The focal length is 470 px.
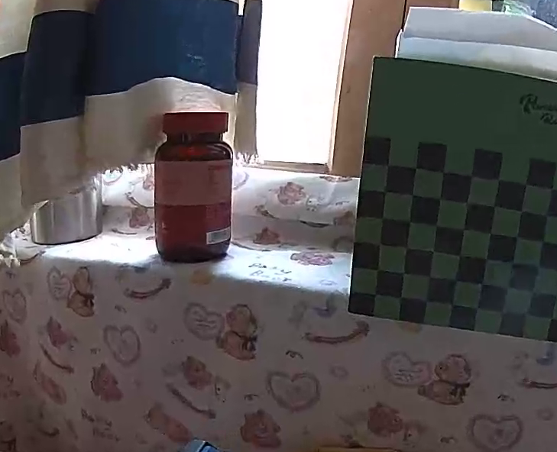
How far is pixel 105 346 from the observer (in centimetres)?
33.3

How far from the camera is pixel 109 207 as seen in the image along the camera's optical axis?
0.43 meters

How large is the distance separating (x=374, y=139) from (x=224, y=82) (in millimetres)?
146

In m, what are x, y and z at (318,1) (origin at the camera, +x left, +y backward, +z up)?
(-0.027, -0.431, 0.225)

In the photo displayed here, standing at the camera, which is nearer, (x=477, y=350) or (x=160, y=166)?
(x=477, y=350)

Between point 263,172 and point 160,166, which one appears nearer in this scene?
point 160,166

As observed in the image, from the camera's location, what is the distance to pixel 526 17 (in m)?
0.23

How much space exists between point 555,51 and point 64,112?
0.28 m

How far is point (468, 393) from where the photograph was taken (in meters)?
0.25

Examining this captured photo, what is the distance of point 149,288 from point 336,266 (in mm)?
129

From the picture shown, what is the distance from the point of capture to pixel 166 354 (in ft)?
1.04

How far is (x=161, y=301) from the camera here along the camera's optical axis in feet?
1.01

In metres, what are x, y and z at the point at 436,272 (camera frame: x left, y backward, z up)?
(-0.078, -0.222, -0.022)

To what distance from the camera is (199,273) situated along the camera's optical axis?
0.30m

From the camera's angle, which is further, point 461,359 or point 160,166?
point 160,166

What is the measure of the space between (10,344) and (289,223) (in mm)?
286

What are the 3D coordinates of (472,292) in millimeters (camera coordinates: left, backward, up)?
(-96, -217, -32)

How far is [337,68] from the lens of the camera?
43.2cm

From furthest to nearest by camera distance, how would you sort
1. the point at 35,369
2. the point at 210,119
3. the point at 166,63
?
the point at 35,369 → the point at 210,119 → the point at 166,63

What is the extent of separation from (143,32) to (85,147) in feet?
0.26

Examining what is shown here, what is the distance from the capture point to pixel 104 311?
1.074 ft

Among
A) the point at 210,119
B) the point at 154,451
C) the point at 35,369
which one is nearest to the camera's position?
the point at 210,119

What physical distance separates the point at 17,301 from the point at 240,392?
22.4cm
